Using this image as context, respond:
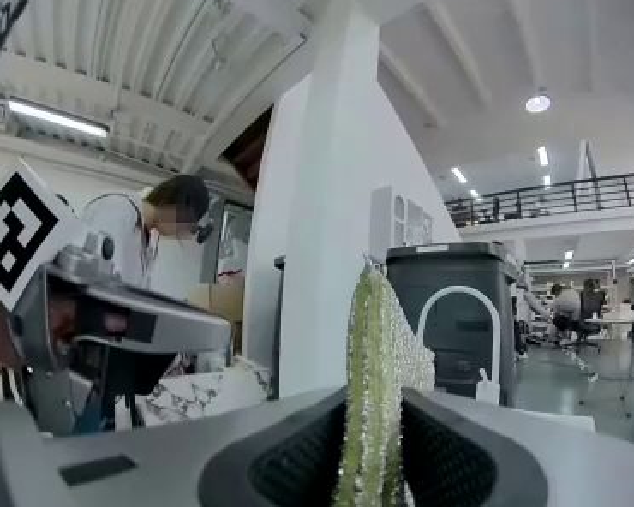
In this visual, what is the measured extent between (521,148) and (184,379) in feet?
20.277

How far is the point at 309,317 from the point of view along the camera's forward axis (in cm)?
81.8

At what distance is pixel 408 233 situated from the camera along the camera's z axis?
2.410 metres

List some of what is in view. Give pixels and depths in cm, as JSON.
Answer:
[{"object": "scrubber", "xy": [369, 418], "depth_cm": 7.0}]

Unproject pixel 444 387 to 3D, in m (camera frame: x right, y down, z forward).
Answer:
(0.461, 0.513, 0.815)

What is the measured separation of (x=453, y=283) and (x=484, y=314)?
0.545ft

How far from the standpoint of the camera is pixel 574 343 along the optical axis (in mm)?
2361

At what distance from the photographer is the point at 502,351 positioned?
0.733 metres

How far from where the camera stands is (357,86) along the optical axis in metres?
1.022

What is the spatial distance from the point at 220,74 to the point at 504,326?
2.700 meters

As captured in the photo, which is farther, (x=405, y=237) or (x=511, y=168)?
(x=511, y=168)

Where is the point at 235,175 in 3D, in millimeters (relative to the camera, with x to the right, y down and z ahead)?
(-1037, -970, 3255)

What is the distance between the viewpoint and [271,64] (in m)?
1.714

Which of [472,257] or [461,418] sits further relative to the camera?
[472,257]

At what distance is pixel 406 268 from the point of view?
40.52 inches

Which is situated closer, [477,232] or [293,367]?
[293,367]

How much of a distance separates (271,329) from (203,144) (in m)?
2.263

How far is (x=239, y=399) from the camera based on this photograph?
0.891 m
